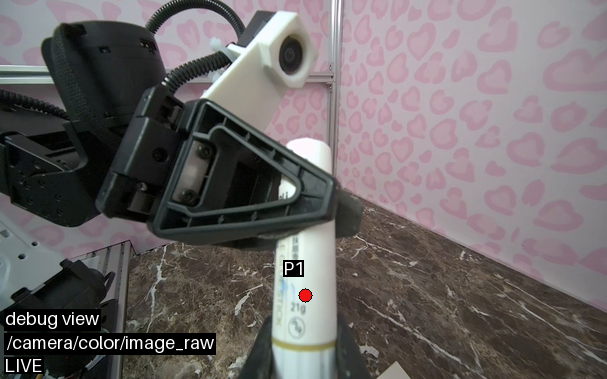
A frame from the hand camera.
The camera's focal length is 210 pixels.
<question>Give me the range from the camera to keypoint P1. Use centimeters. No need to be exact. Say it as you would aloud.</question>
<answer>seven centimetres</answer>
